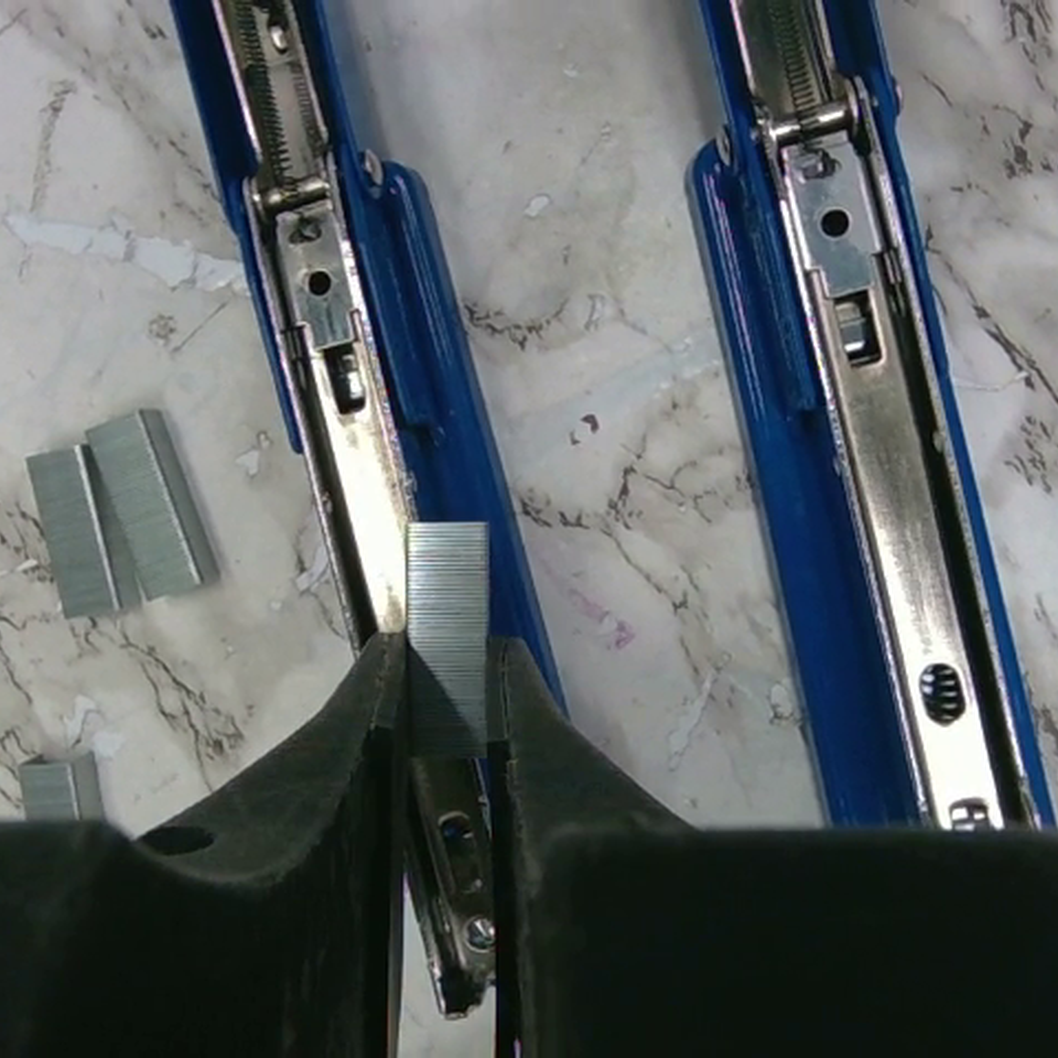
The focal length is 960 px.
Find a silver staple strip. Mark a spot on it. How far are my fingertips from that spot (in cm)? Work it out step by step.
Where the fingertips would meet: at (458, 656), depth ≈ 14.9 cm
Silver staple strip: at (444, 541), depth ≈ 14.5 cm
Forward = object depth - fingertip depth = 14.5 - 14.9 = -0.4 cm
Right of the fingertips ≈ -0.2 cm
Down from the fingertips ≈ -1.8 cm
Total distance = √(forward² + right² + down²) = √((-0.4)² + (-0.2)² + (-1.8)²) = 1.9 cm
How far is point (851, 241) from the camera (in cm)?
13.8
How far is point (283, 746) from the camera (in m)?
0.097
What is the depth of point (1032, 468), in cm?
16.1
